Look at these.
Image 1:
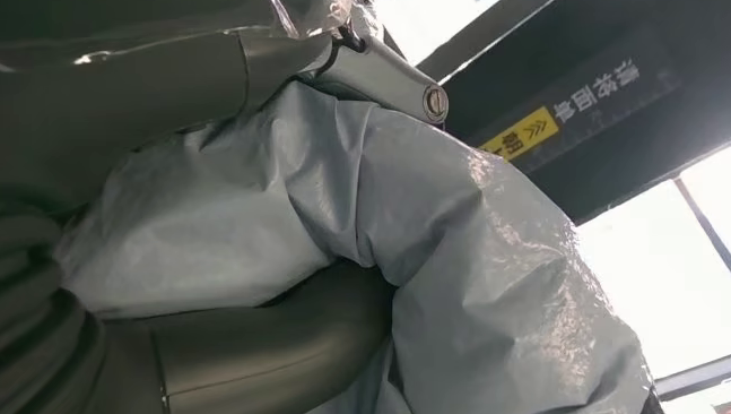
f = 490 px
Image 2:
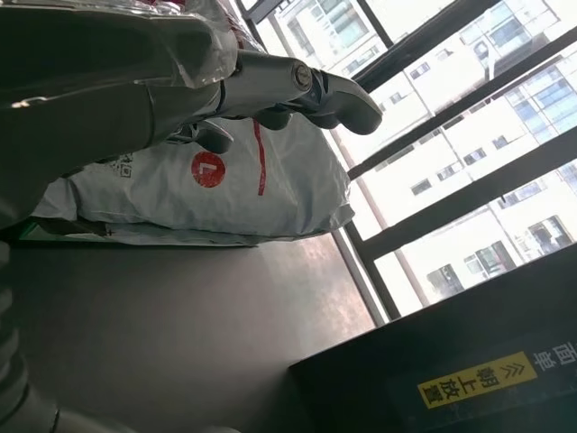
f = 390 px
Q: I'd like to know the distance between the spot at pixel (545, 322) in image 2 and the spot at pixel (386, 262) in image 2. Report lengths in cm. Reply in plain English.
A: The distance is about 261.7cm.
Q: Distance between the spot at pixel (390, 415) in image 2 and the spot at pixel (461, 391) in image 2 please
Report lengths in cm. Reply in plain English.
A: 6.3cm or so.
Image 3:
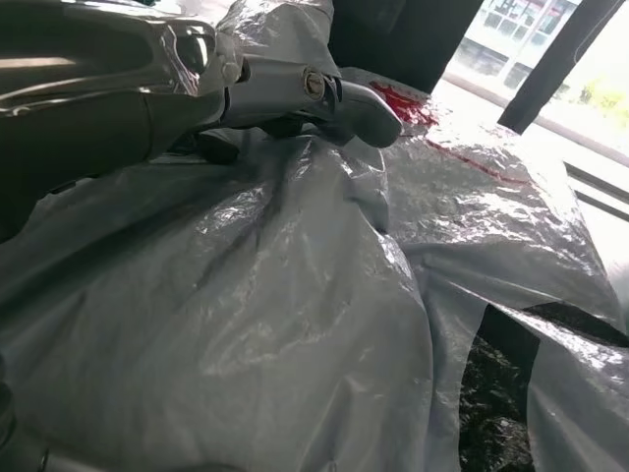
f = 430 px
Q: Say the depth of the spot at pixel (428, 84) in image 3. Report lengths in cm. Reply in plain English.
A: About 33.5cm.
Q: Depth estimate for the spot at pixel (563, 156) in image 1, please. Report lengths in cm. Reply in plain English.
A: It's about 32.1cm away.
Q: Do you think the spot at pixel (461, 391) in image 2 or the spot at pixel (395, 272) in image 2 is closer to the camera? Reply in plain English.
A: Pretty sure it's the spot at pixel (461, 391) in image 2.
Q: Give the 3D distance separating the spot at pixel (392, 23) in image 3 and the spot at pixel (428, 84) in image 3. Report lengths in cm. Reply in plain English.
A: It comes to 5.3cm.
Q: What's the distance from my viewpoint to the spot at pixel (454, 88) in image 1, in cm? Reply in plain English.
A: The camera is 33.9cm from the spot at pixel (454, 88) in image 1.
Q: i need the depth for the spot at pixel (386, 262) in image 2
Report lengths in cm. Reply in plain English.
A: The camera is 282.9cm from the spot at pixel (386, 262) in image 2.
